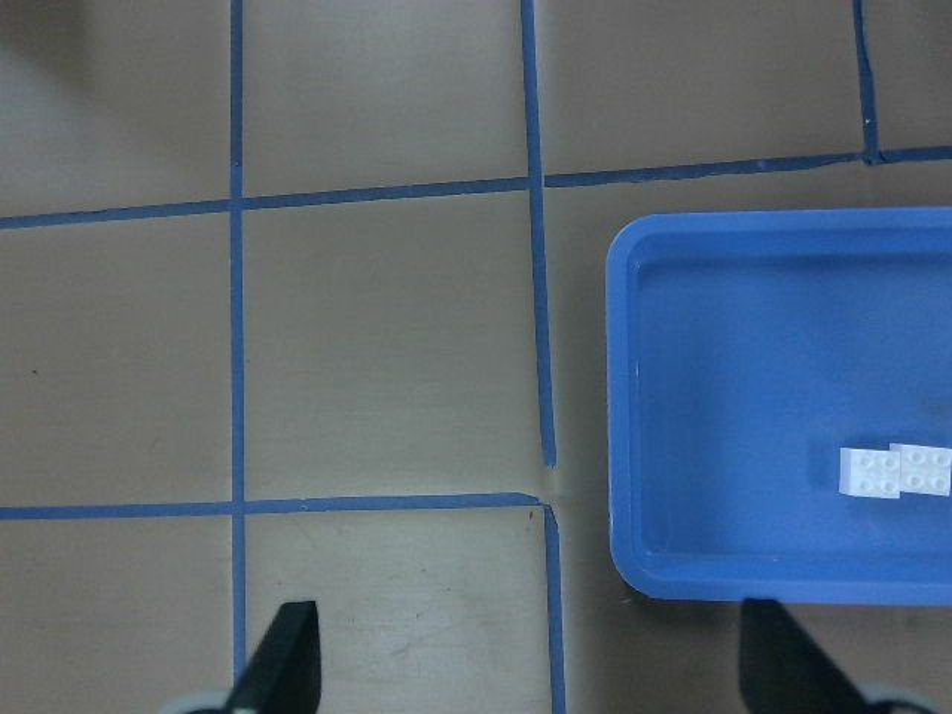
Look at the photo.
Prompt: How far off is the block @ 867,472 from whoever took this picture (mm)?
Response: 466 millimetres

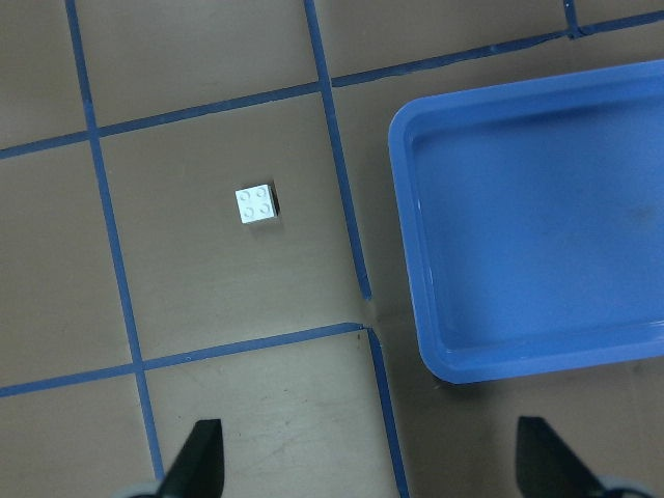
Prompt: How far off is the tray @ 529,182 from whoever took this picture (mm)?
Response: 467 millimetres

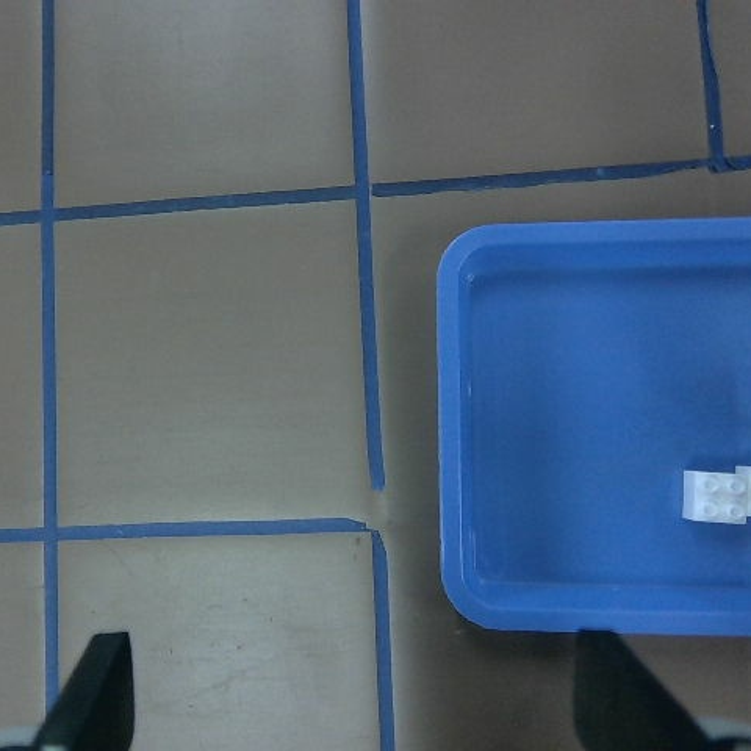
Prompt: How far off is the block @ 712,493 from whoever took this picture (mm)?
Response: 466 millimetres

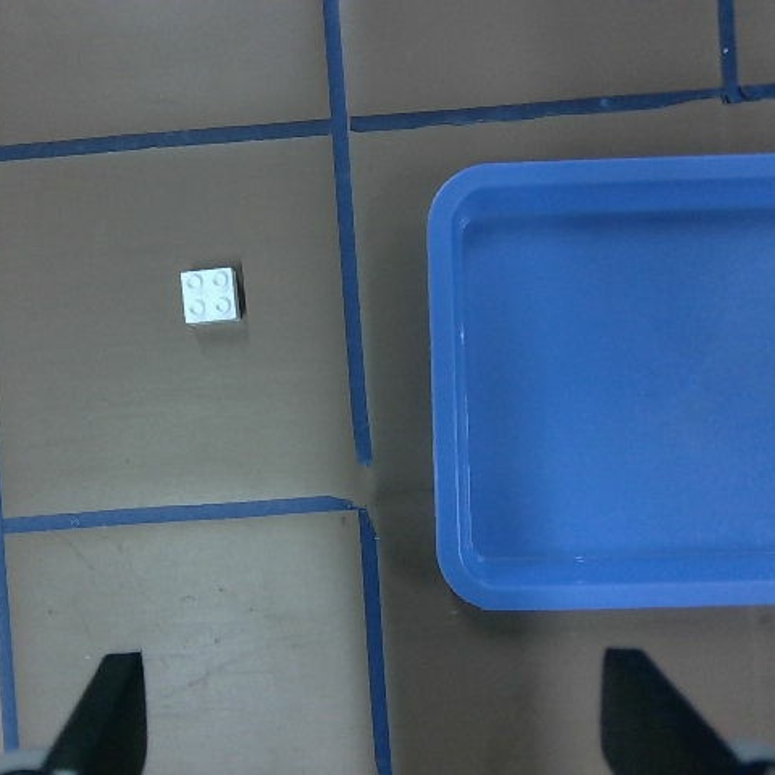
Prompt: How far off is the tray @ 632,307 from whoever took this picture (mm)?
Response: 470 millimetres

